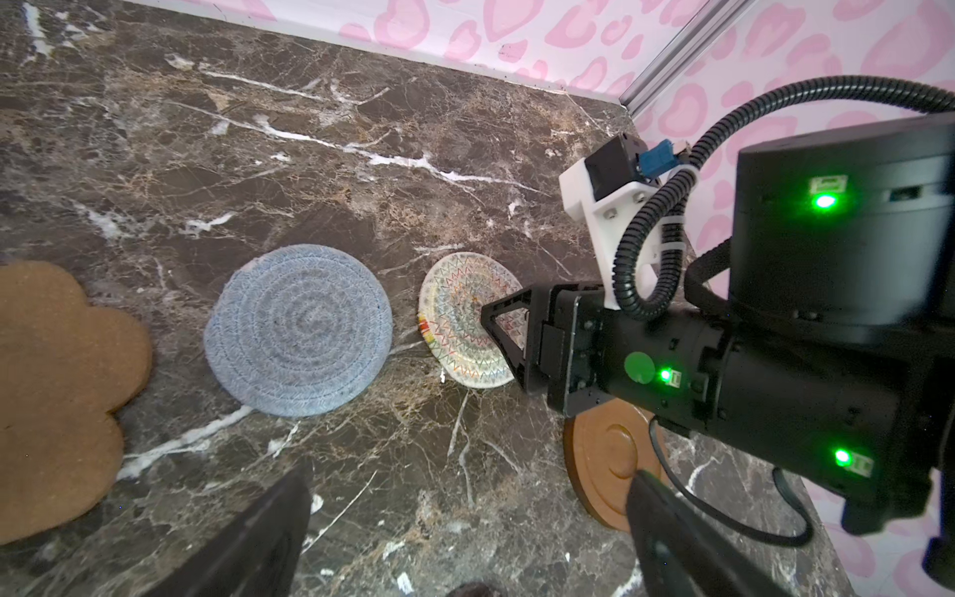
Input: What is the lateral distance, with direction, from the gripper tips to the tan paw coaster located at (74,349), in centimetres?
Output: Something like 19.1 cm left.
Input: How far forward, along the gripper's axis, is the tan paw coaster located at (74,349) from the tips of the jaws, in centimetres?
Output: The tan paw coaster located at (74,349) is 7.7 cm ahead.
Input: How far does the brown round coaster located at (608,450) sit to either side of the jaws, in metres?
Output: 0.124 m right, more or less.
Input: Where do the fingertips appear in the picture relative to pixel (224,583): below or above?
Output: The fingertips appear above pixel (224,583) in the picture.
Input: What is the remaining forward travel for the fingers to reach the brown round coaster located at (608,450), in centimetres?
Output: About 13.6 cm.
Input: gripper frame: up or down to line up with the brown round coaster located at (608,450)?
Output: In the gripper frame, the vertical direction toward the brown round coaster located at (608,450) is down.
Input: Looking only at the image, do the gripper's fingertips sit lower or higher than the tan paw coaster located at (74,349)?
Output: The gripper's fingertips are lower in the image.
